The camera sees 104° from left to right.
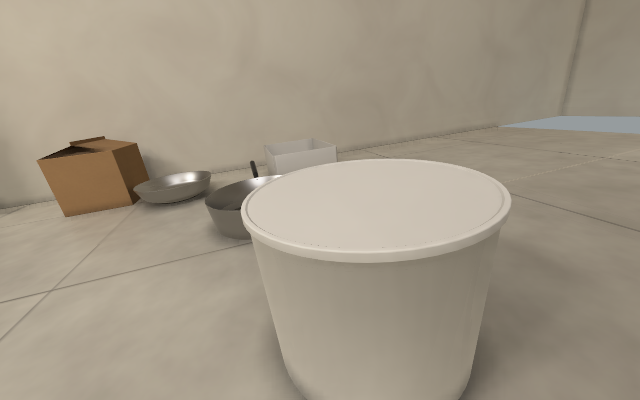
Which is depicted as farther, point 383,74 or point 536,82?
point 536,82

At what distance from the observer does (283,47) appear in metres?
1.380

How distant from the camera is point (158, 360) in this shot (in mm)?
361

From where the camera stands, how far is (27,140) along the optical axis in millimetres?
1179

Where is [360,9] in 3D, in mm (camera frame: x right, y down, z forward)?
(230, -1081, 1437)

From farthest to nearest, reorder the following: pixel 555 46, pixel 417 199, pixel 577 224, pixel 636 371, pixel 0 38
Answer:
pixel 555 46, pixel 0 38, pixel 577 224, pixel 636 371, pixel 417 199

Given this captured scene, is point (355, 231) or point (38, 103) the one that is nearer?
point (355, 231)

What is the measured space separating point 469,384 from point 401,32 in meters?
1.792

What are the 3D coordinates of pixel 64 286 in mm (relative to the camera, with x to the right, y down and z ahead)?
(-563, 191, 558)

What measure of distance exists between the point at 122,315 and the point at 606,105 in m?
3.027

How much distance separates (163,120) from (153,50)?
12.64 inches

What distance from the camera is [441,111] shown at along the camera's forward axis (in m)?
1.806

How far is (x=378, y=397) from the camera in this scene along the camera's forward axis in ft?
0.772

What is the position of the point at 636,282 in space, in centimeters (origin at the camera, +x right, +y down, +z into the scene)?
(50.2, 13.1, 40.1)

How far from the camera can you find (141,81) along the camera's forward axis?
1239mm

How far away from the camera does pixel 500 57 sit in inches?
71.46

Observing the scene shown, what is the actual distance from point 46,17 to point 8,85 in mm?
340

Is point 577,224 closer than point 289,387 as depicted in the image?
No

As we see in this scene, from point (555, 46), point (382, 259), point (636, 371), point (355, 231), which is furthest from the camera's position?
point (555, 46)

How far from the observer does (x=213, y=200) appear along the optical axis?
2.593ft

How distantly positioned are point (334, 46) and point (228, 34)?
1.888 ft

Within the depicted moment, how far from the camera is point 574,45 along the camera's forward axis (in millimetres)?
1985

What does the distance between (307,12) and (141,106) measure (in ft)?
3.257
